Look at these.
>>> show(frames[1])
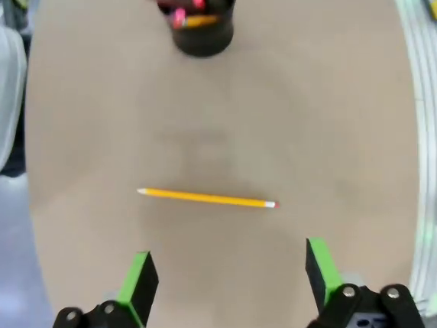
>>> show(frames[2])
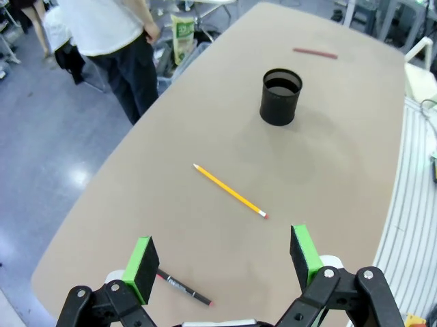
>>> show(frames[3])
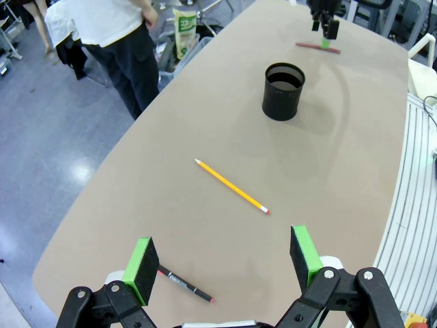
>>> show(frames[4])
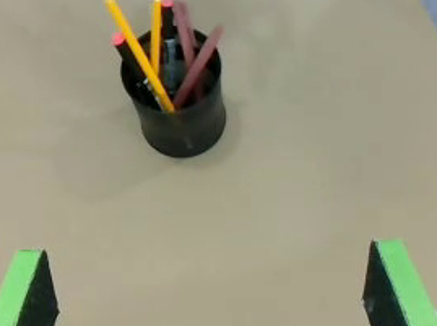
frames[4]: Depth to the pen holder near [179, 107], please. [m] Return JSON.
{"value_m": 0.500}
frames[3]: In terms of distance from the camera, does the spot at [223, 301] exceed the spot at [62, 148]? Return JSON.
{"value": false}
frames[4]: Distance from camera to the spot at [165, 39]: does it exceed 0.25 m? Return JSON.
{"value": true}
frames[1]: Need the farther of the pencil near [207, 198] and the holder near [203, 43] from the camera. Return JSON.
{"value": "pencil"}
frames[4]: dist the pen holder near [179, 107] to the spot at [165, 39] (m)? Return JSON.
{"value_m": 0.060}
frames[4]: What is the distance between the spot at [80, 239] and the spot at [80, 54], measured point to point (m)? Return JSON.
{"value_m": 0.196}
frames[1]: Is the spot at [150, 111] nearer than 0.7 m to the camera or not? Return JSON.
{"value": true}
